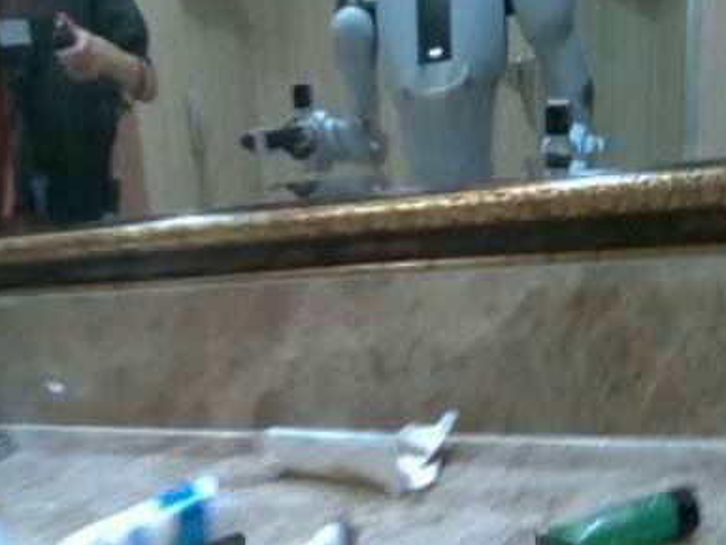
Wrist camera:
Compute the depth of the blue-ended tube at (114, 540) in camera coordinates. 16.7 inches.
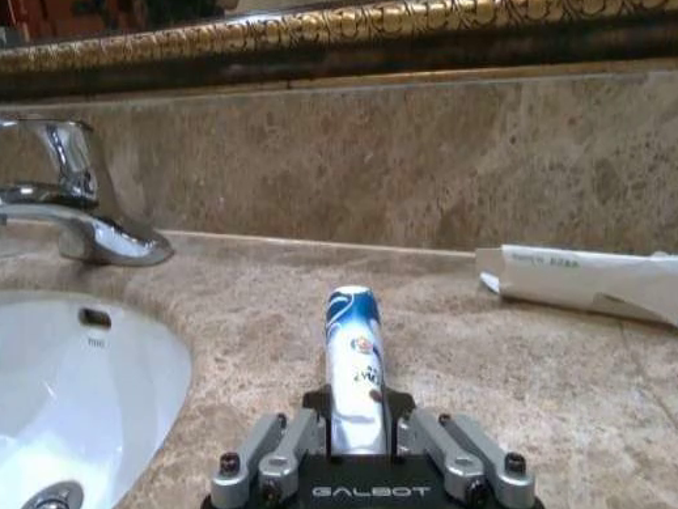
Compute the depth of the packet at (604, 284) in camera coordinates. 11.7 inches.
